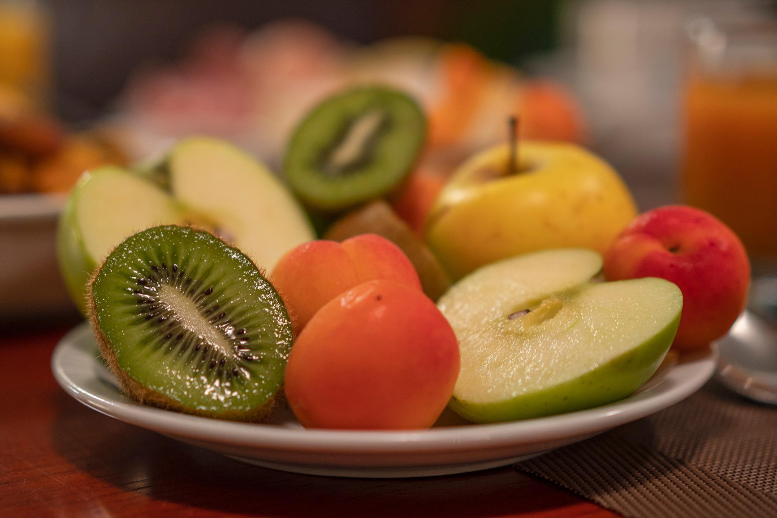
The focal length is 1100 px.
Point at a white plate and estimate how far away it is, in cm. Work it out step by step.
Position in the image: (368, 444)
Edges: (60, 383), (690, 393)
Span in the image = √((690 - 60)² + (393 - 383)²) = 630 px
Actual span ≈ 16.9 cm
Depth = focal length · actual span / span in the image = 1100 · 16.9 / 630 = 29.5 cm
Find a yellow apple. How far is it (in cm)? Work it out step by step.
Position in the image: (526, 205)
Edges: (426, 227), (625, 187)
Span in the image = √((625 - 426)² + (227 - 187)²) = 203 px
Actual span ≈ 7.5 cm
Depth = focal length · actual span / span in the image = 1100 · 7.5 / 203 = 40.6 cm
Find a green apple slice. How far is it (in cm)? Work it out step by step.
Position in the image: (554, 335)
Edges: (461, 349), (678, 316)
Span in the image = √((678 - 461)² + (349 - 316)²) = 219 px
Actual span ≈ 6.4 cm
Depth = focal length · actual span / span in the image = 1100 · 6.4 / 219 = 32.1 cm
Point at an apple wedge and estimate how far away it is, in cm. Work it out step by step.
Position in the image: (185, 200)
Edges: (60, 221), (290, 195)
Span in the image = √((290 - 60)² + (221 - 195)²) = 231 px
Actual span ≈ 8.4 cm
Depth = focal length · actual span / span in the image = 1100 · 8.4 / 231 = 40.0 cm
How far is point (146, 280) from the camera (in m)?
0.33
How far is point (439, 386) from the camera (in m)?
0.30
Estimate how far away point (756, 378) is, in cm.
38.0
